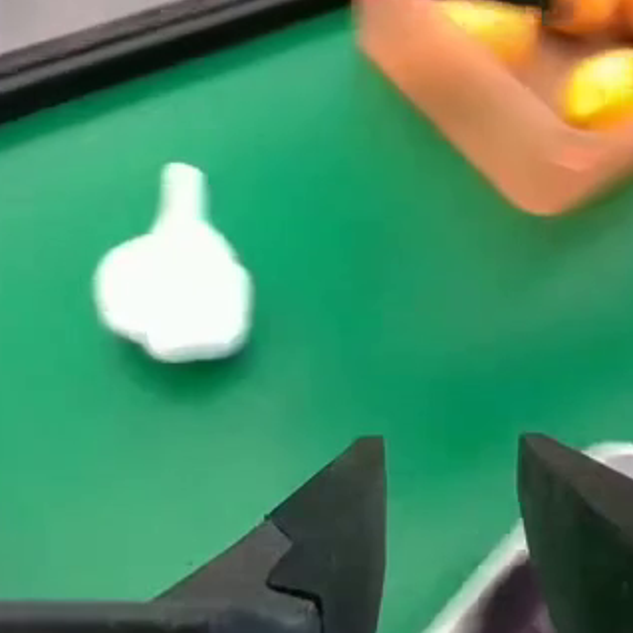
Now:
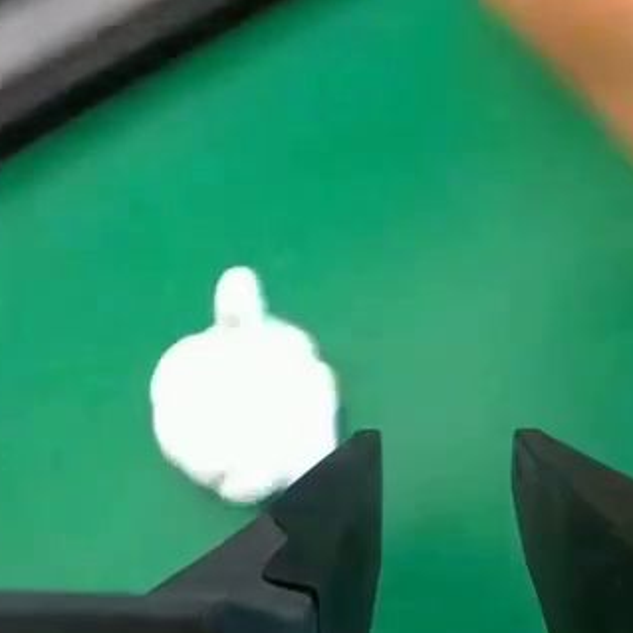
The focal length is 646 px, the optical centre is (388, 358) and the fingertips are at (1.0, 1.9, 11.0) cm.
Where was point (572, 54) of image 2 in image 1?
[432, 102]
